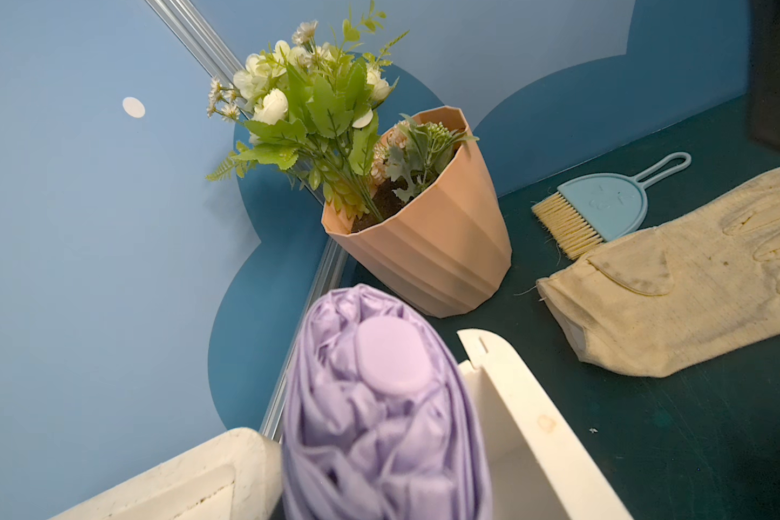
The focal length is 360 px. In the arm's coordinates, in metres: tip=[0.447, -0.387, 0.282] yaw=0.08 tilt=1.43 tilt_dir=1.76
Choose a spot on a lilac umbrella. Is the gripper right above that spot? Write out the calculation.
Lilac umbrella: pixel (384, 463)
Going straight down, the gripper lands at: (368, 455)
Error right in the image: about 0.014 m
Error up in the image: about -0.011 m
Image right, in the arm's axes = (cos(yaw), sin(yaw)) = (cos(0.08), sin(0.08)) = (0.997, 0.080)
Image up, in the arm's axes = (-sin(yaw), cos(yaw)) = (-0.080, 0.997)
Move = error right * image right + error up * image up = 0.014 * (0.997, 0.080) + (-0.011) * (-0.080, 0.997) = (0.015, -0.010) m
Goal = tip + move = (0.447, -0.387) + (0.015, -0.010) = (0.462, -0.397) m
Length of the move = sqrt(0.015^2 + (-0.010)^2) = 0.018 m
Lined up (within 0.02 m)? 0.018 < 0.02, so yes
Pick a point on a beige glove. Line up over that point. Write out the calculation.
Beige glove: pixel (772, 260)
Going straight down, the gripper lands at: (368, 455)
Error right in the image: about 0.212 m
Error up in the image: about 0.186 m
Image right, in the arm's axes = (cos(yaw), sin(yaw)) = (cos(0.08), sin(0.08)) = (0.997, 0.080)
Image up, in the arm's axes = (-sin(yaw), cos(yaw)) = (-0.080, 0.997)
Move = error right * image right + error up * image up = 0.212 * (0.997, 0.080) + 0.186 * (-0.080, 0.997) = (0.196, 0.202) m
Goal = tip + move = (0.447, -0.387) + (0.196, 0.202) = (0.643, -0.185) m
Length of the move = sqrt(0.196^2 + 0.202^2) = 0.281 m
Lined up already (within 0.02 m)? 0.281 >= 0.02, so no
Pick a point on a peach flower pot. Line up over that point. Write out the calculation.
Peach flower pot: pixel (438, 251)
Going straight down, the gripper lands at: (368, 455)
Error right in the image: about -0.020 m (measured in the arm's xy plane; from this camera angle, the point appears right of the landing spot)
Error up in the image: about 0.245 m
Image right, in the arm's axes = (cos(yaw), sin(yaw)) = (cos(0.08), sin(0.08)) = (0.997, 0.080)
Image up, in the arm's axes = (-sin(yaw), cos(yaw)) = (-0.080, 0.997)
Move = error right * image right + error up * image up = -0.020 * (0.997, 0.080) + 0.245 * (-0.080, 0.997) = (-0.040, 0.243) m
Goal = tip + move = (0.447, -0.387) + (-0.040, 0.243) = (0.407, -0.144) m
Length of the move = sqrt((-0.040)^2 + 0.243^2) = 0.246 m
Lined up already (within 0.02 m)? 0.246 >= 0.02, so no
